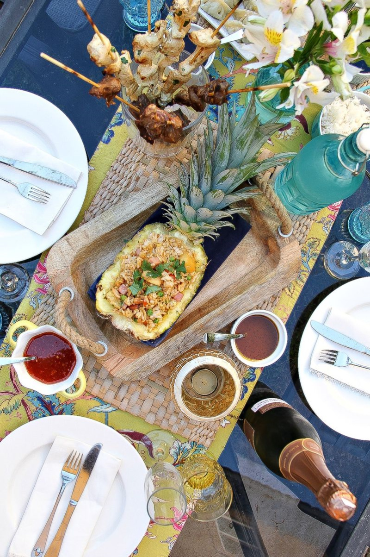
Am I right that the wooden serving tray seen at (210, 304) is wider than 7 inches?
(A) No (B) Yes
B
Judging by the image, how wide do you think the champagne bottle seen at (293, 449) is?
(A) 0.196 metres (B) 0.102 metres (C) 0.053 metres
B
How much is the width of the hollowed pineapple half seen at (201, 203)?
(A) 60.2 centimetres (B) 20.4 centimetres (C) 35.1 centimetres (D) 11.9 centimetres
D
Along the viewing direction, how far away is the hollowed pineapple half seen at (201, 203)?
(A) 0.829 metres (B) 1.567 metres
A
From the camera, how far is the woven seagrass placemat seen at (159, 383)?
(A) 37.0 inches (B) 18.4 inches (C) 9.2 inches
A
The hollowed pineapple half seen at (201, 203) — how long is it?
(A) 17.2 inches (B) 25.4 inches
A
